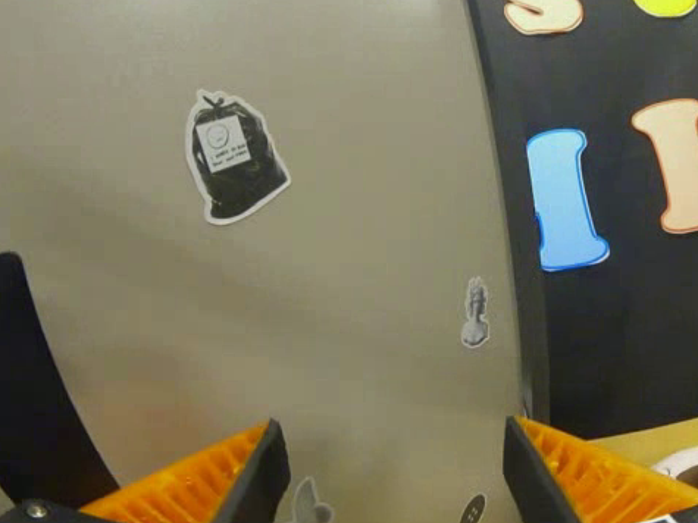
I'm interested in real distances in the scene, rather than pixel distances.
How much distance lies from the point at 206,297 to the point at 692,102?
0.87 metres

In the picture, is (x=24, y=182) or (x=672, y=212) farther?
(x=672, y=212)

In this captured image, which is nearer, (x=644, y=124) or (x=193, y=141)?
(x=193, y=141)

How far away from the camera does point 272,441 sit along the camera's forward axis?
0.14m

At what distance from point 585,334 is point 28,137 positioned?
2.649 ft

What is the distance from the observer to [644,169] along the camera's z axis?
669 mm

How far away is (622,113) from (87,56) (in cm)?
82.0

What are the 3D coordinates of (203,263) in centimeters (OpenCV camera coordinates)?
(-5.1, 0.2, 15.9)

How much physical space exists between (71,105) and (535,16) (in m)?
0.87

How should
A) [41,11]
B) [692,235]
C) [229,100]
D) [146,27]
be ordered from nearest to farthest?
[41,11] → [146,27] → [229,100] → [692,235]

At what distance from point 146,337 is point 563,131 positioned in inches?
30.40

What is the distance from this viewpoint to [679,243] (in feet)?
2.14

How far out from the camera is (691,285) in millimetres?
648

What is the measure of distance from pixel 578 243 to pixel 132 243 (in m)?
0.73

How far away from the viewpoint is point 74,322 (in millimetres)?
122

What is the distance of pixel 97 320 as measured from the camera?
0.13 meters

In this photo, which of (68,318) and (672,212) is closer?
(68,318)

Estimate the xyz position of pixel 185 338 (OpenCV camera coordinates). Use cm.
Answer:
(-5.6, 3.1, 15.4)

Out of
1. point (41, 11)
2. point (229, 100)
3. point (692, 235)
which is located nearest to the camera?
point (41, 11)

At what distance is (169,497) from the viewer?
9.8 cm

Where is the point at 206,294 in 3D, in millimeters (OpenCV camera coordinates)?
(-50, 14, 160)

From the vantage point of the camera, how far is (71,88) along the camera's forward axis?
0.383ft

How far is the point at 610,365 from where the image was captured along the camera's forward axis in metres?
0.71
